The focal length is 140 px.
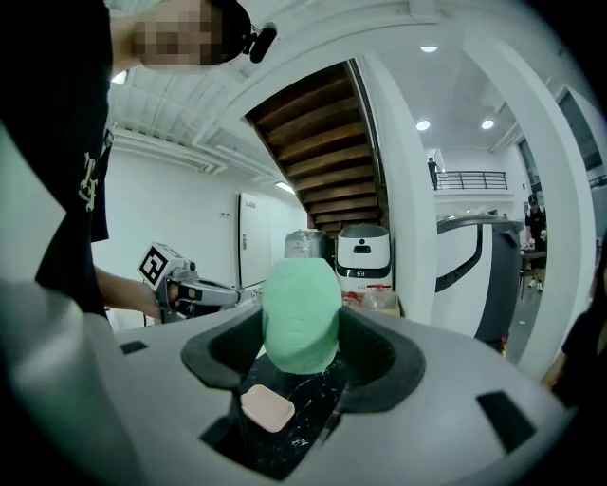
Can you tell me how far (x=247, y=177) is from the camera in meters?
2.99

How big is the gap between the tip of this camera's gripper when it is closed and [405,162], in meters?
0.83

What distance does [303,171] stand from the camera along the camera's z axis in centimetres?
188.2

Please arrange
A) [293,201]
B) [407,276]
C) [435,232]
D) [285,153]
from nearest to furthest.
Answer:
[435,232]
[407,276]
[285,153]
[293,201]

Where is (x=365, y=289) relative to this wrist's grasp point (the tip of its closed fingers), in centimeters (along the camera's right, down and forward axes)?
(59.7, 40.8, 112.8)

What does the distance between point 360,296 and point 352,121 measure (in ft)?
5.98

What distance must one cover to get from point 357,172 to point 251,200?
228.0 cm

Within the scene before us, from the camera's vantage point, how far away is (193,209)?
203.5 cm

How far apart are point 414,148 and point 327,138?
1.22 m

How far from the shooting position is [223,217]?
100.01 inches

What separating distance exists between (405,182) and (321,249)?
1214mm

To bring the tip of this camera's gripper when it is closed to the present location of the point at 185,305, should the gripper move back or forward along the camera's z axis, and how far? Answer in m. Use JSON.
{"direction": "forward", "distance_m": 0.106}

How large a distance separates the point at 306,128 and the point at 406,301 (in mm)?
1880

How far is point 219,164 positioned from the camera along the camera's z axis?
199.5 centimetres

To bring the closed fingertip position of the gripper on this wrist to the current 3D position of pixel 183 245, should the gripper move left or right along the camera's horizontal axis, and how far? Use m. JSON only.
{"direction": "left", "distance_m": 1.881}

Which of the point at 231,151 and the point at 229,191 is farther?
the point at 229,191

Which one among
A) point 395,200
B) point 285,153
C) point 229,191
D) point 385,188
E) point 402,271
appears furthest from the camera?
point 229,191

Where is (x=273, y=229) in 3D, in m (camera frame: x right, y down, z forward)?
(-0.759, -0.302, 3.725)

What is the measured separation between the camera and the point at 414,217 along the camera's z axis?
54.8cm

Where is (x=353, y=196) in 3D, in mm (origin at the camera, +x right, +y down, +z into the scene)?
(818, -718, 2174)

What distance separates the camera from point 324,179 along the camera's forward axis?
6.417ft

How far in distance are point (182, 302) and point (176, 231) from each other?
2380 mm

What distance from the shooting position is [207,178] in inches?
87.29

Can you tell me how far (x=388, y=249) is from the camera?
125.9 cm

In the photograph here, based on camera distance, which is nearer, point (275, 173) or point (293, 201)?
point (275, 173)

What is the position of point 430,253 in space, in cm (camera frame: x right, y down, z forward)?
(55.8, 5.8, 50.3)

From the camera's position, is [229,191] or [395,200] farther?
[229,191]
